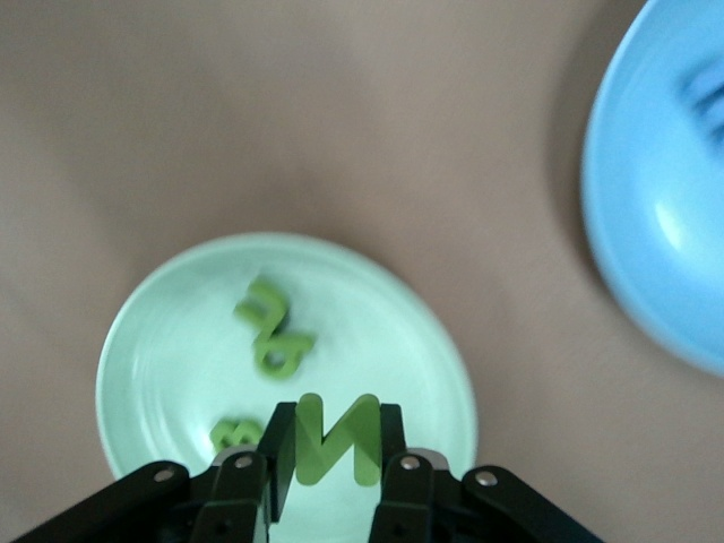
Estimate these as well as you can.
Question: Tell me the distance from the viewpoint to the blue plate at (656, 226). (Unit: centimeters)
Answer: About 19.8 centimeters.

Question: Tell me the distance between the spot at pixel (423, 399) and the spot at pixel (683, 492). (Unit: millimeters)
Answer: I'd say 146 millimeters.

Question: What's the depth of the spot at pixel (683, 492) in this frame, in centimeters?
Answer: I'd say 23.0 centimeters.

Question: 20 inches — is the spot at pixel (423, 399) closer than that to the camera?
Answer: Yes.

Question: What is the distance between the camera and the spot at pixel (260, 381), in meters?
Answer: Estimated at 0.239 meters.

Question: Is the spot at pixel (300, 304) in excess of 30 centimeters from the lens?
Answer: No.

